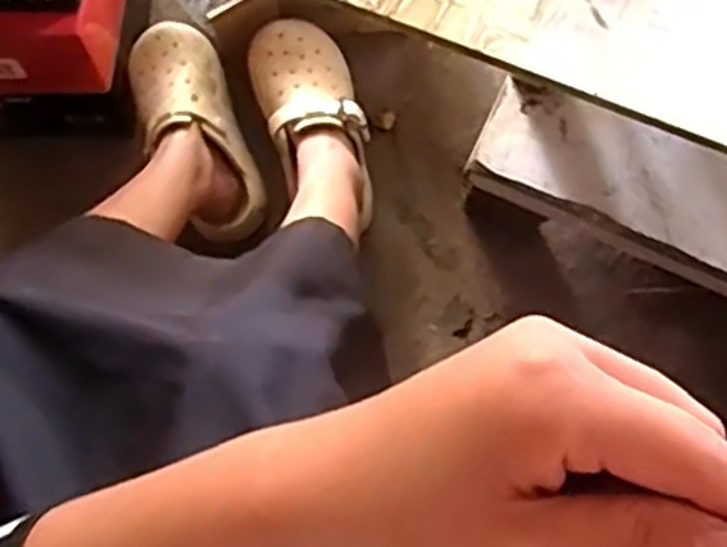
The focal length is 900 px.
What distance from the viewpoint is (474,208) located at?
0.995 meters

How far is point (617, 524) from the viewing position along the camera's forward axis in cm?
22.8

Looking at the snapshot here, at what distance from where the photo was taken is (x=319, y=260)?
68.2cm

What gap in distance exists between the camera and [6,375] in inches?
20.58

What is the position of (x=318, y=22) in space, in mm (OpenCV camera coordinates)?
(-51, -290, 1011)

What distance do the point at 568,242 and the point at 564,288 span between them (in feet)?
0.190

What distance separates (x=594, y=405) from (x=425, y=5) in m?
0.411

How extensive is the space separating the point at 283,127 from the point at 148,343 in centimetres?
41.9

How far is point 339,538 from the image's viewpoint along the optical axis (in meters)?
0.251

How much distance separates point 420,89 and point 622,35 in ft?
1.649

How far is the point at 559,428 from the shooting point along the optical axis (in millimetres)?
220

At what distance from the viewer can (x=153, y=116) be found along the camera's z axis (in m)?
0.949

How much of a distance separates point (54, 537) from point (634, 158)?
747 millimetres

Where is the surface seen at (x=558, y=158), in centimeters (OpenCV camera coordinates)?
(19.9, -11.9, 89.9)

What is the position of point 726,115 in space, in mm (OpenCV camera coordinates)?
(227, -99, 545)

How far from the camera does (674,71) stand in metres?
0.555

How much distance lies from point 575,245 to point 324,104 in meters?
0.313

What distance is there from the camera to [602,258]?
3.193 feet
